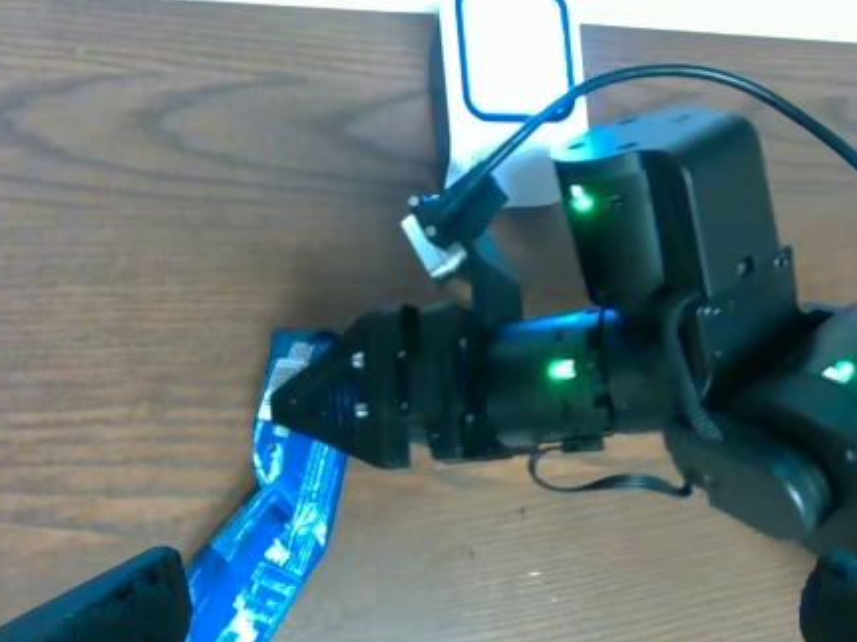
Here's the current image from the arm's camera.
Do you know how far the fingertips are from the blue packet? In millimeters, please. 247 mm.
